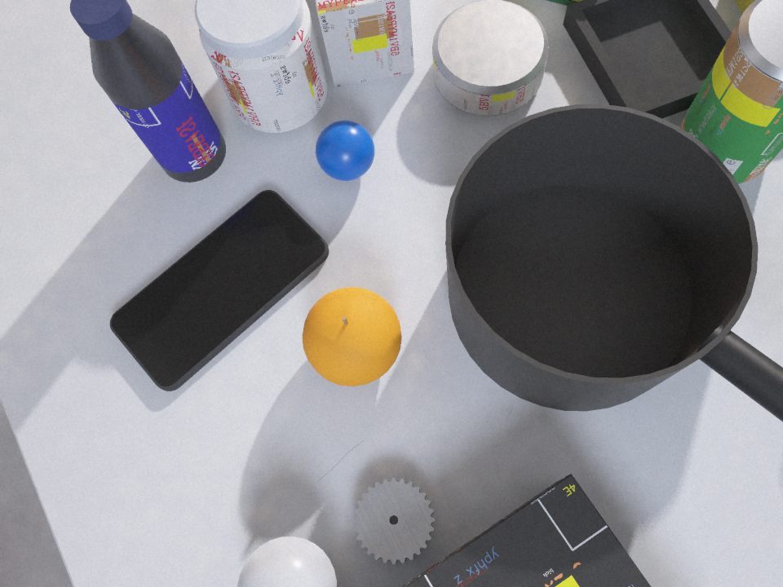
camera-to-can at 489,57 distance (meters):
0.50
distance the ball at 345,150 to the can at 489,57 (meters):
0.13
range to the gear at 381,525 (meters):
0.42
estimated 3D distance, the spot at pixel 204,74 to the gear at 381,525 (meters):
0.37
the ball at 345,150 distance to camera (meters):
0.48
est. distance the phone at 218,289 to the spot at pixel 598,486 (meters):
0.28
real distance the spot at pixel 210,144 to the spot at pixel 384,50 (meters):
0.15
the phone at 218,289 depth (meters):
0.49
